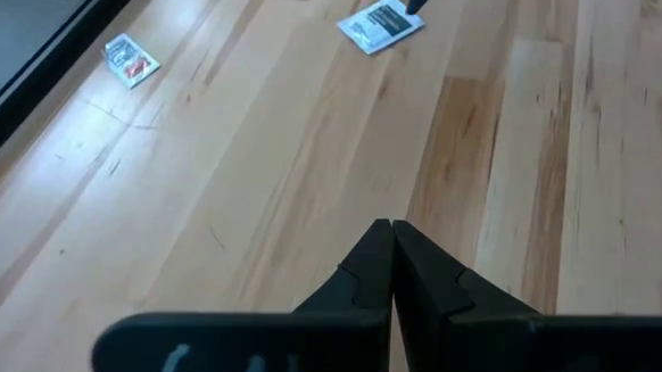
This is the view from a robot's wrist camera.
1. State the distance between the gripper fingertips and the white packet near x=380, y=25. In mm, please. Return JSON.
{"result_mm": 244}
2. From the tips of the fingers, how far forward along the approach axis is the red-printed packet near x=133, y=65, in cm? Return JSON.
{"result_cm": 23.5}
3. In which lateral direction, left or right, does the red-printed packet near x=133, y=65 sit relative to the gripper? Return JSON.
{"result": "left"}
